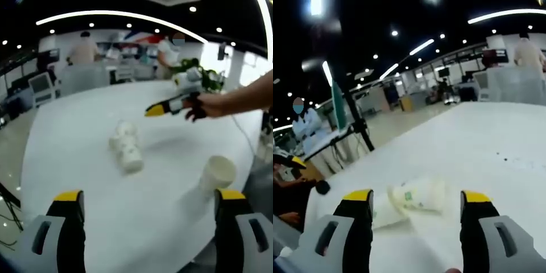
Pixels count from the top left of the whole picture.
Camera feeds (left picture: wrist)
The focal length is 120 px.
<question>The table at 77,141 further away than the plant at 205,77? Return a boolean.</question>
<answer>False</answer>
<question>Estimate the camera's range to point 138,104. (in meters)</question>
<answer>I'd estimate 0.689 meters.</answer>
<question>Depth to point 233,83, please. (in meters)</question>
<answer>That's 3.451 meters.</answer>
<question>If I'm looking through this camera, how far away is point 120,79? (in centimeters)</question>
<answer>About 269.7 centimeters from the camera.</answer>
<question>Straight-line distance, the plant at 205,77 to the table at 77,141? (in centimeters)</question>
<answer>They're about 82.6 centimeters apart.</answer>
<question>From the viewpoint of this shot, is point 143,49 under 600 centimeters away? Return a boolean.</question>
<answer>True</answer>
